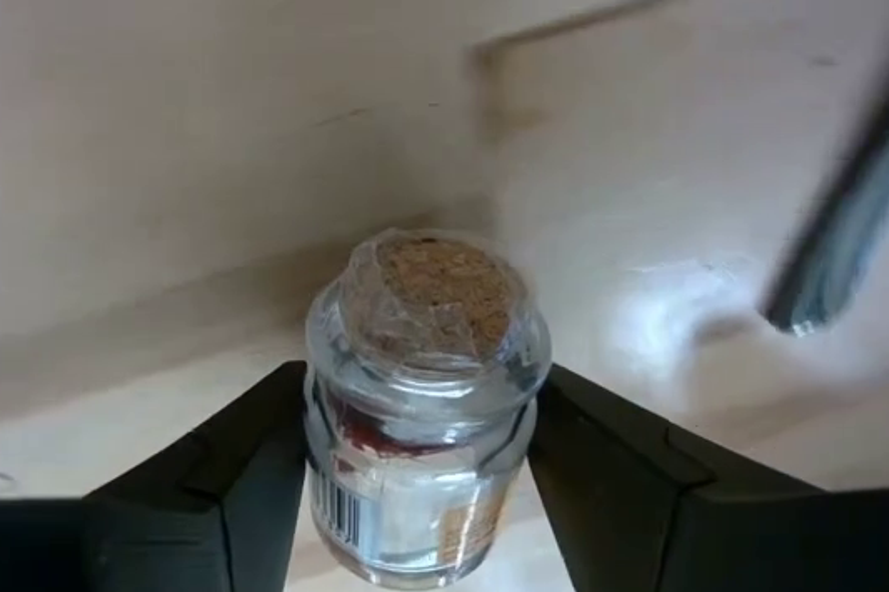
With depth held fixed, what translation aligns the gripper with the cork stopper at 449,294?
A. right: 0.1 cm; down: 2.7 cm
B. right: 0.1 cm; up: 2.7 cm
B

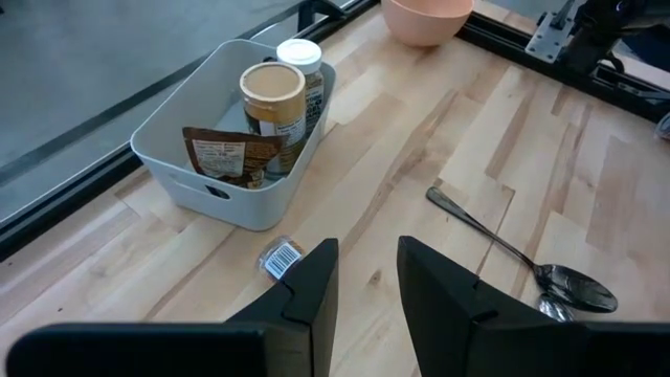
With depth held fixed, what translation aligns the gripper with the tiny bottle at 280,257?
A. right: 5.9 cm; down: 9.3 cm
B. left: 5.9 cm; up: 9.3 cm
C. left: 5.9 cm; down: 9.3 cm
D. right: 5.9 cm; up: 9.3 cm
C

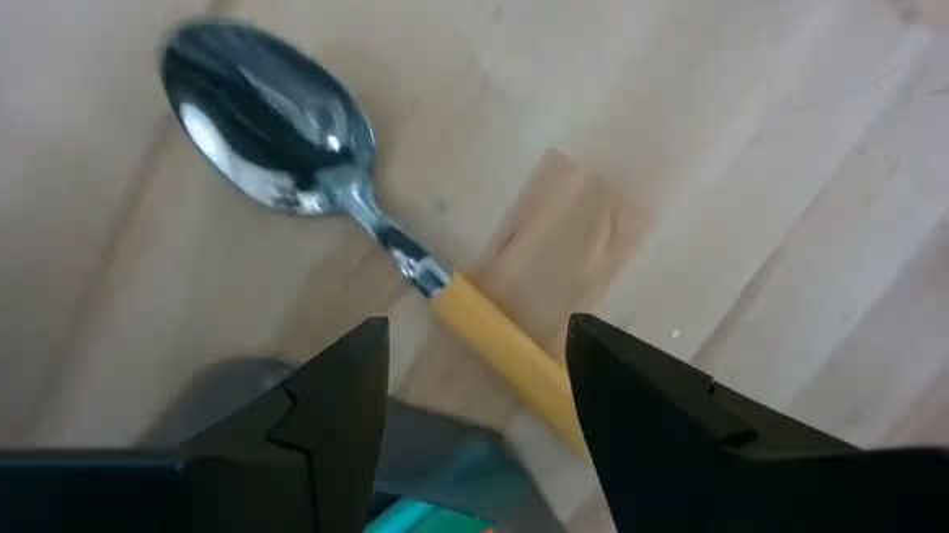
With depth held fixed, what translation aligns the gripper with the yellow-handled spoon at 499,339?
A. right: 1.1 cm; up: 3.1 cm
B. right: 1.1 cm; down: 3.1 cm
B

